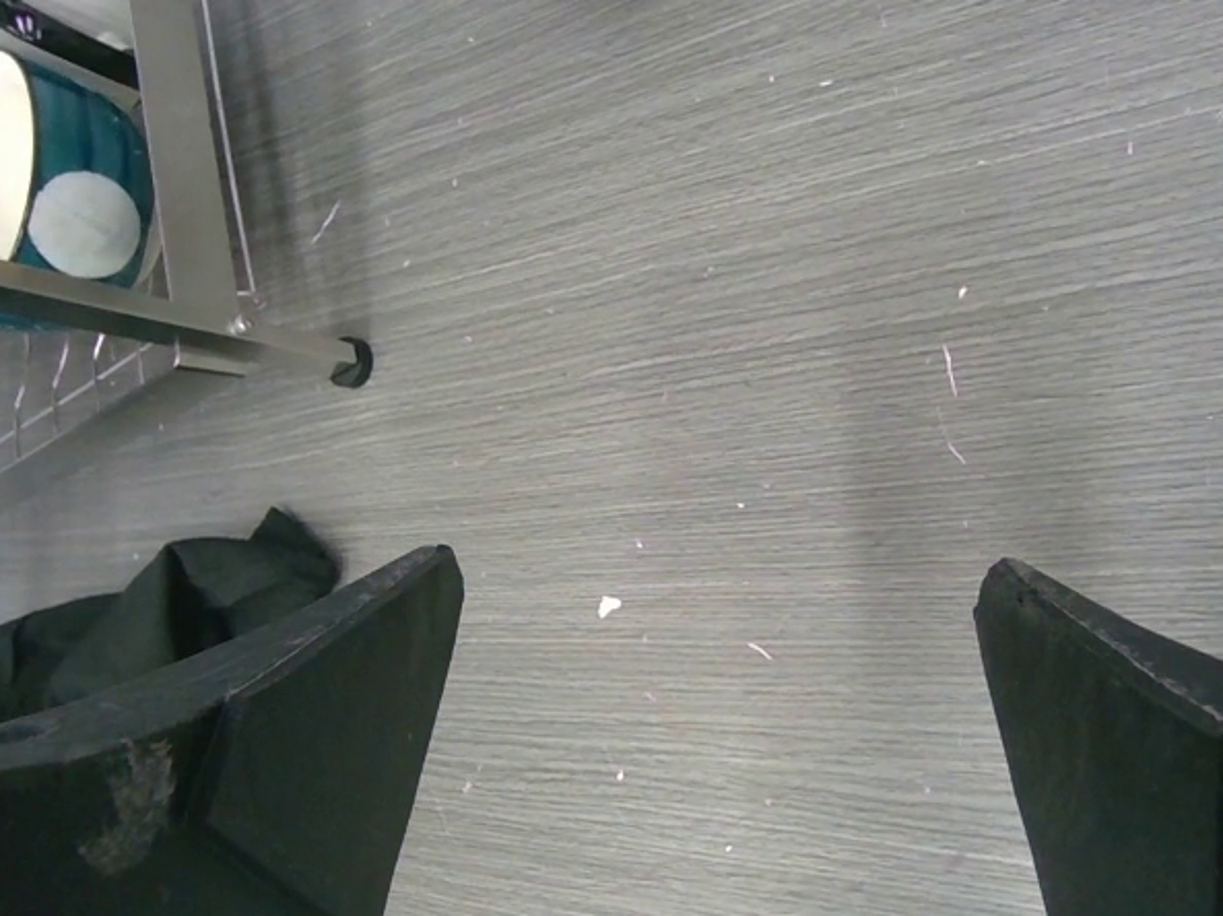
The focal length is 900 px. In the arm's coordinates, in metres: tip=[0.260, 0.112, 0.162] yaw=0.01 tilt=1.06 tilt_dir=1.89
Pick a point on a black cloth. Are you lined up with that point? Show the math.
Black cloth: at (223, 584)
Going straight down, the gripper lands at: (947, 570)
Gap right in the picture ≈ -0.300 m
Gap up in the picture ≈ -0.007 m
Picture right, in the arm's axes = (cos(yaw), sin(yaw)) = (cos(0.01), sin(0.01)) = (1.000, 0.010)
Picture up, in the arm's axes = (-sin(yaw), cos(yaw)) = (-0.010, 1.000)
Move = gap right × picture right + gap up × picture up = -0.300 × (1.000, 0.010) + (-0.007) × (-0.010, 1.000) = (-0.300, -0.010) m
Target = tip + move = (0.260, 0.112) + (-0.300, -0.010) = (-0.040, 0.102) m
Length of the move = √((-0.300)² + (-0.010)²) = 0.300 m
Lined up (within 0.02 m)? 0.300 ≥ 0.02, so no
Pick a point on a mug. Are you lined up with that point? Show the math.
Mug: at (34, 182)
Going straight down, the gripper lands at: (947, 570)
Gap right in the picture ≈ -0.315 m
Gap up in the picture ≈ 0.146 m
Picture right, in the arm's axes = (cos(yaw), sin(yaw)) = (cos(0.01), sin(0.01)) = (1.000, 0.010)
Picture up, in the arm's axes = (-sin(yaw), cos(yaw)) = (-0.010, 1.000)
Move = gap right × picture right + gap up × picture up = -0.315 × (1.000, 0.010) + 0.146 × (-0.010, 1.000) = (-0.316, 0.143) m
Target = tip + move = (0.260, 0.112) + (-0.316, 0.143) = (-0.056, 0.255) m
Length of the move = √((-0.316)² + 0.143²) = 0.347 m
Lined up (within 0.02 m)? 0.347 ≥ 0.02, so no
